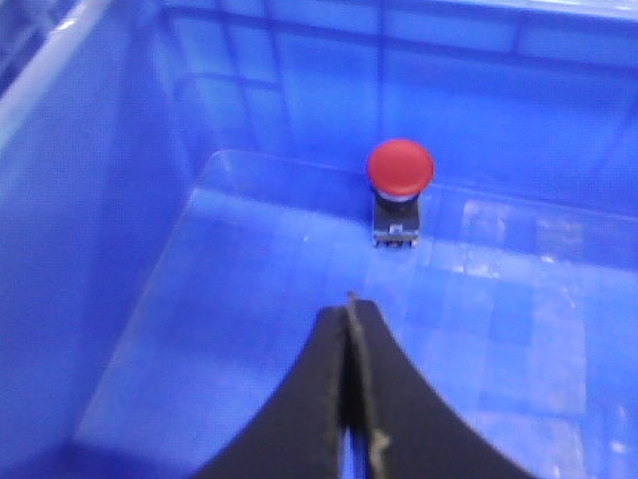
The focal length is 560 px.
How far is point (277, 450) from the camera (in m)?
0.067
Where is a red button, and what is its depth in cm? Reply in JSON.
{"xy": [400, 167], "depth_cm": 32.1}
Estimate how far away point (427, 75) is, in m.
0.317
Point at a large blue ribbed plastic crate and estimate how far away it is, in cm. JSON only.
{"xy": [176, 195], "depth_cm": 39.0}
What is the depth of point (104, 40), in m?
0.285
